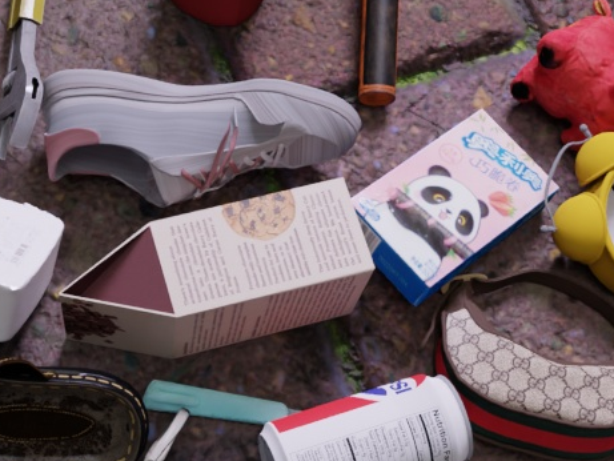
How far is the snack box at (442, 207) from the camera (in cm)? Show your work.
Edges: (376, 267), (523, 149)
Real size parallel to the image plane ~ 13.9 cm
Size in pixels = sqrt((523 - 376)**2 + (267 - 149)**2) = 189 px
Focal length ~ 1220 px
Distance = focal length * real size / size in pixels = 1220 * 13.9 / 189 = 89.7 cm
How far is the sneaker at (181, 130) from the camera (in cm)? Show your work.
Edges: (41, 116), (358, 134)
Real size parallel to the image plane ~ 23.0 cm
Size in pixels = sqrt((358 - 41)**2 + (134 - 116)**2) = 318 px
Distance = focal length * real size / size in pixels = 1220 * 23.0 / 318 = 88.2 cm
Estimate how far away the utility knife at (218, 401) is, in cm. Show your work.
Edges: (145, 389), (286, 416)
Real size parallel to the image plane ~ 10.2 cm
Size in pixels = sqrt((286 - 145)**2 + (416 - 389)**2) = 144 px
Distance = focal length * real size / size in pixels = 1220 * 10.2 / 144 = 86.4 cm
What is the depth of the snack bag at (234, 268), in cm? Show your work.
Edges: (62, 316), (366, 240)
Real size parallel to the image plane ~ 21.8 cm
Size in pixels = sqrt((366 - 62)**2 + (316 - 240)**2) = 313 px
Distance = focal length * real size / size in pixels = 1220 * 21.8 / 313 = 85.0 cm
